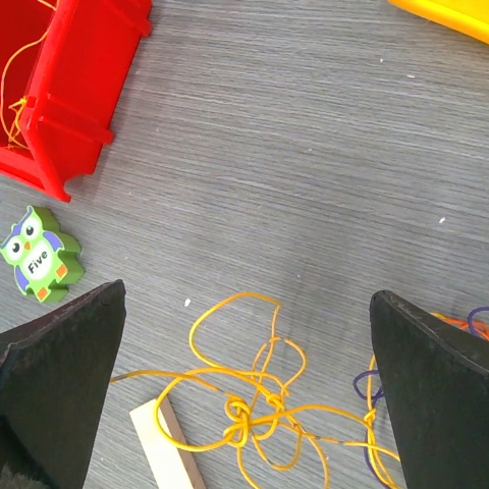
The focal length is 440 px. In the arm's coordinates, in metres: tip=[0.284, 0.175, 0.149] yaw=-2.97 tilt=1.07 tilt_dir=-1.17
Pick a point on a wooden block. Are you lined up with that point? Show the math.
Wooden block: pixel (171, 463)
Spot straight below the gripper: (330, 303)
Gap right in the picture ≈ -0.103 m
Gap up in the picture ≈ -0.105 m
Picture right, in the arm's axes = (cos(yaw), sin(yaw)) = (cos(-2.97), sin(-2.97)) = (-0.985, -0.171)
Picture up, in the arm's axes = (-sin(yaw), cos(yaw)) = (0.171, -0.985)
Move = gap right * picture right + gap up * picture up = -0.103 * (-0.985, -0.171) + (-0.105) * (0.171, -0.985) = (0.083, 0.121) m
New position = tip + move = (0.284, 0.175) + (0.083, 0.121) = (0.367, 0.296) m
Distance to move = sqrt(0.083^2 + 0.121^2) = 0.147 m
Lined up (within 0.02 m)? 0.147 >= 0.02, so no
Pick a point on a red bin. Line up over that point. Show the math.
Red bin: pixel (66, 73)
Spot straight below the gripper: (330, 303)
Gap right in the picture ≈ -0.154 m
Gap up in the picture ≈ 0.144 m
Picture right, in the arm's axes = (cos(yaw), sin(yaw)) = (cos(-2.97), sin(-2.97)) = (-0.985, -0.171)
Picture up, in the arm's axes = (-sin(yaw), cos(yaw)) = (0.171, -0.985)
Move = gap right * picture right + gap up * picture up = -0.154 * (-0.985, -0.171) + 0.144 * (0.171, -0.985) = (0.176, -0.116) m
New position = tip + move = (0.284, 0.175) + (0.176, -0.116) = (0.460, 0.059) m
Distance to move = sqrt(0.176^2 + (-0.116)^2) = 0.211 m
Lined up before the move (within 0.02 m)? 0.211 >= 0.02, so no
